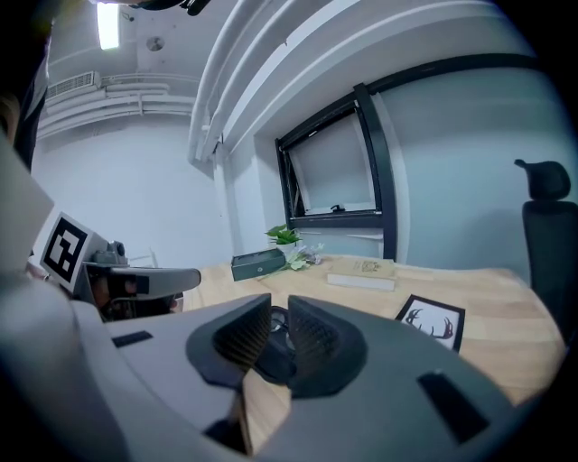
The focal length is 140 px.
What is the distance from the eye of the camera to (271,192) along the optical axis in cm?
126.5

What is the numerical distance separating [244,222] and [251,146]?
0.851 meters

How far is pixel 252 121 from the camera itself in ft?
3.753

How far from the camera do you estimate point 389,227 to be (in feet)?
2.265

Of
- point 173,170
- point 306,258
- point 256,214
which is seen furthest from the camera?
point 173,170

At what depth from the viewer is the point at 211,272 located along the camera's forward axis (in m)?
0.693

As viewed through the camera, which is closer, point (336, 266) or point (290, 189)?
point (336, 266)

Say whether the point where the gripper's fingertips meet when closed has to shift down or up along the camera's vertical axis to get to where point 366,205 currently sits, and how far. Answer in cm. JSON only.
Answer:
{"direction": "up", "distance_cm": 24.0}

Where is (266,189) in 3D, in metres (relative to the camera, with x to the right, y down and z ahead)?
(-0.170, -0.378, 1.233)

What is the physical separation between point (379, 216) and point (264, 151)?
113.3cm

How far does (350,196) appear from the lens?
1037mm

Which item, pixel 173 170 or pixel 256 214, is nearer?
pixel 256 214

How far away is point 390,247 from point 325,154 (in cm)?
90.1

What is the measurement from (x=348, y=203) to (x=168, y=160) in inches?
88.92

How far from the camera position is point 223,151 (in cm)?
153.8

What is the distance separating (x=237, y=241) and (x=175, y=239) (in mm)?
843

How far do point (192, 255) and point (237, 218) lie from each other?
81.2cm

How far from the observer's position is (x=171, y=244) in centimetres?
147.2

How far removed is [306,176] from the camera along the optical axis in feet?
4.290

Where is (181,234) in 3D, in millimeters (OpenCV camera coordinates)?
(-1369, 61, 1545)

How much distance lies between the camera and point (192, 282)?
0.142 meters

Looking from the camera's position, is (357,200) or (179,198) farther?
(179,198)

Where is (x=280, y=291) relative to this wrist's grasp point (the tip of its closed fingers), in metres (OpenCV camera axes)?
(-0.009, 0.160, 0.341)

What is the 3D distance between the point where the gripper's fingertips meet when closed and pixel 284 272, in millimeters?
503

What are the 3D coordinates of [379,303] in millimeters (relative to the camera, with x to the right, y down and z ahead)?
(244, 192, 285)

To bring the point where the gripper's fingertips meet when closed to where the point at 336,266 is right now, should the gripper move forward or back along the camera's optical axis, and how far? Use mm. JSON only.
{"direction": "forward", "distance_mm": 356}

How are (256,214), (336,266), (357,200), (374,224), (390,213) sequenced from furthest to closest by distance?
1. (256,214)
2. (357,200)
3. (374,224)
4. (390,213)
5. (336,266)
